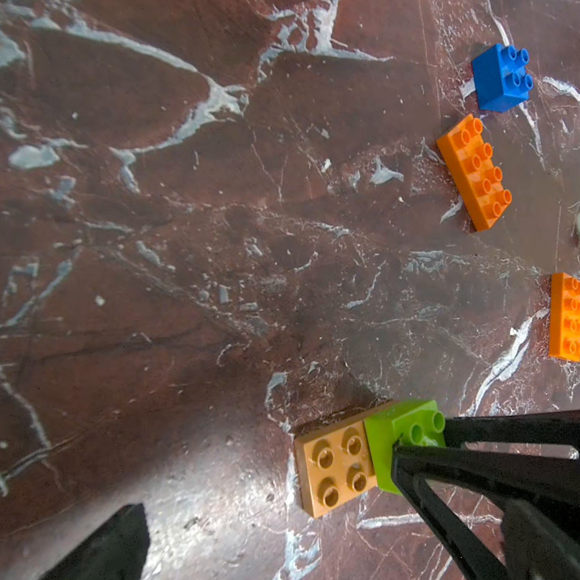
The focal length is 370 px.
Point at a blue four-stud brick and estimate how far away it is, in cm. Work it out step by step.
Position in the image: (501, 78)
Opposite edges: (474, 82), (527, 73)
Apparent span = sqrt((527 - 474)^2 + (82 - 73)^2) = 54 px
True span ≈ 3.5 cm
Depth = focal length * true span / apparent span = 370 * 3.5 / 54 = 24.0 cm
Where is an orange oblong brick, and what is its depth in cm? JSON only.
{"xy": [464, 149], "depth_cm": 23.1}
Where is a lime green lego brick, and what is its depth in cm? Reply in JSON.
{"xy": [410, 424], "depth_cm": 16.0}
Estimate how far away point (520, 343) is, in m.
0.27
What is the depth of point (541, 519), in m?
0.08
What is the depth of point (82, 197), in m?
0.13
